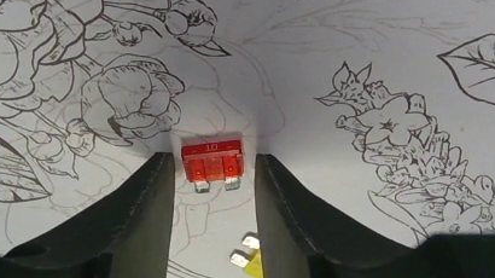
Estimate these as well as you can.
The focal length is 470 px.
Q: Need the left-right offset of the small yellow fuse at pixel (x=248, y=260) wrt the fingertips.
A: 1.7 cm right.
Q: sideways move needed to align with the red fuse at pixel (x=215, y=161)?
A: 0.6 cm right.
